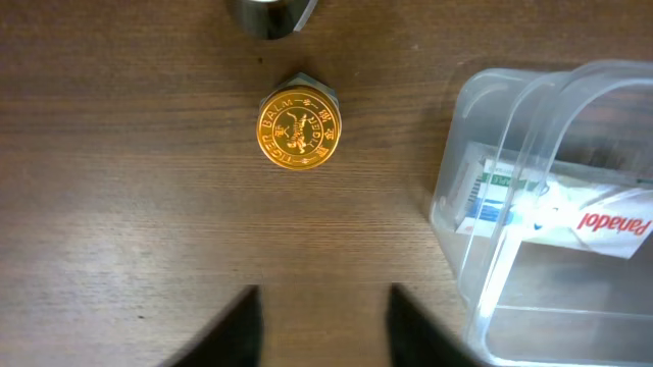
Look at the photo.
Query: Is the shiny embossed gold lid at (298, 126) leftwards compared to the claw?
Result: Yep.
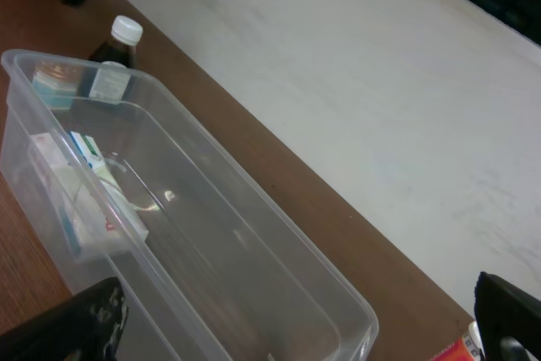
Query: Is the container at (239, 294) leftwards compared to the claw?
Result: Yep.
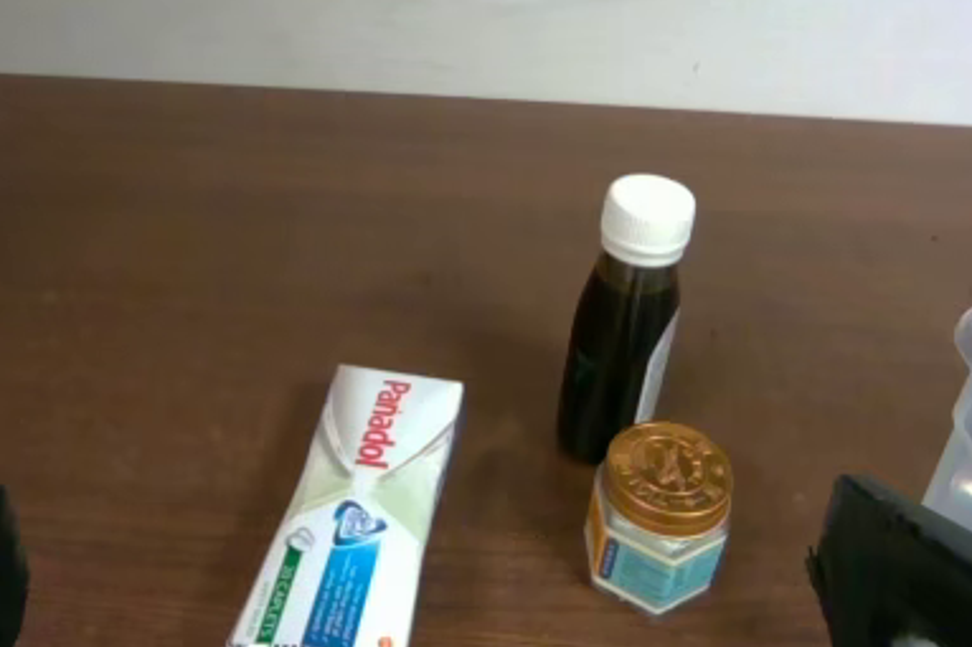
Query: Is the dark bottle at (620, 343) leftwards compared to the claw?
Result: Nope.
